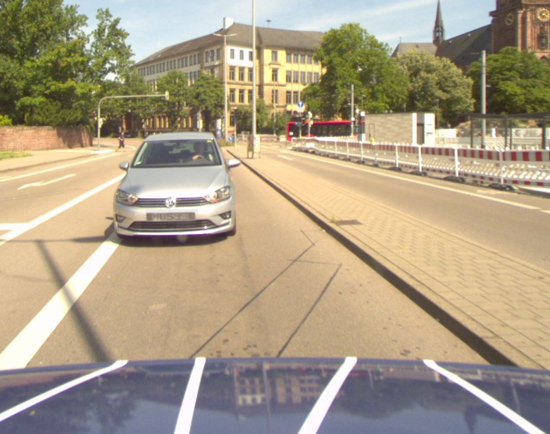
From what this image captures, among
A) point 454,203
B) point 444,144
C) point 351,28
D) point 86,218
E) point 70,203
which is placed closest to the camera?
point 86,218

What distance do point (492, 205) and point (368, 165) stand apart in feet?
39.2

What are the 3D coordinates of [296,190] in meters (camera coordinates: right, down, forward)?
(0.47, -0.69, 11.49)

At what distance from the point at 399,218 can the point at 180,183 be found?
4545 mm

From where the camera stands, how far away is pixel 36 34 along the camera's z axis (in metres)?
40.3

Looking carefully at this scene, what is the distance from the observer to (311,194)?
432 inches

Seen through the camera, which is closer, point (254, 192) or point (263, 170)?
point (254, 192)

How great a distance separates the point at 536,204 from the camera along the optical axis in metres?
11.6

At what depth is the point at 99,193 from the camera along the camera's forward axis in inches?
485

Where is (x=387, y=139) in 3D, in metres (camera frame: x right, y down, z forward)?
(7.54, -5.54, 32.25)

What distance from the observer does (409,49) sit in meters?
80.6

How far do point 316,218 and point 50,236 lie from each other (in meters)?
4.65

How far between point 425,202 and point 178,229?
23.9ft

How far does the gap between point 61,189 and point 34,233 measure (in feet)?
21.1

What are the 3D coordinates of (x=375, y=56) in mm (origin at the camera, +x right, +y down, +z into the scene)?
(15987, -26312, 73269)

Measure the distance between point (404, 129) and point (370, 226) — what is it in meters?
25.4

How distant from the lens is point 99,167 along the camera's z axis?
22005 mm

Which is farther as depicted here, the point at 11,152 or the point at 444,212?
the point at 11,152

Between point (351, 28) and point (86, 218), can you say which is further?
point (351, 28)

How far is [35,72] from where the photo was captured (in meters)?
41.4

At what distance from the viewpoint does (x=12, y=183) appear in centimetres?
1485

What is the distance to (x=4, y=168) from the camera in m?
19.9

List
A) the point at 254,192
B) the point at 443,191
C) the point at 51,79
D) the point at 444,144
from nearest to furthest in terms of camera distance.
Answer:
the point at 254,192 → the point at 443,191 → the point at 444,144 → the point at 51,79
